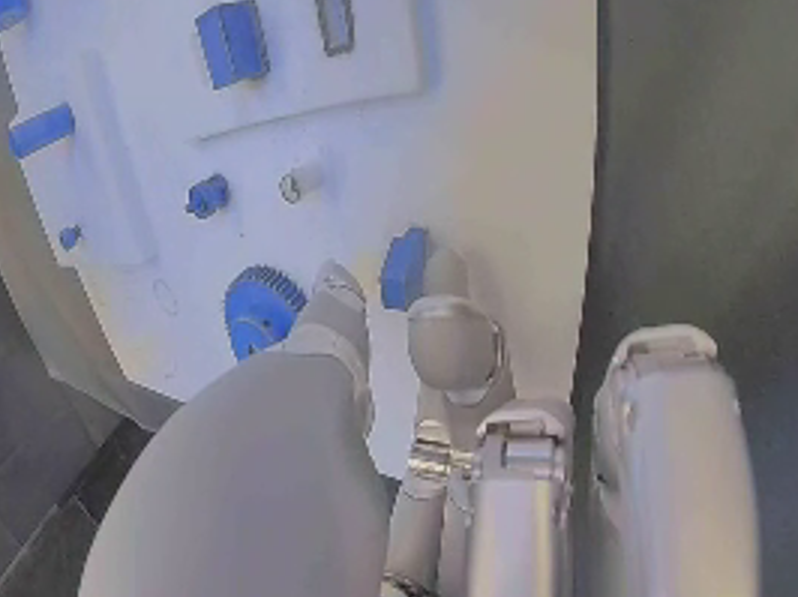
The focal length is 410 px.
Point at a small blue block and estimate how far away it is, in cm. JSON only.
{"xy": [235, 46], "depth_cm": 11.9}
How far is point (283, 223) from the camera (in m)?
0.18
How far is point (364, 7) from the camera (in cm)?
10.8
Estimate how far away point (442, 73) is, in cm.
11.5
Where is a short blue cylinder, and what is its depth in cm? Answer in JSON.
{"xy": [25, 136], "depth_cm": 16.7}
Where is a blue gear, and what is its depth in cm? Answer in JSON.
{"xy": [259, 307], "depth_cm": 19.2}
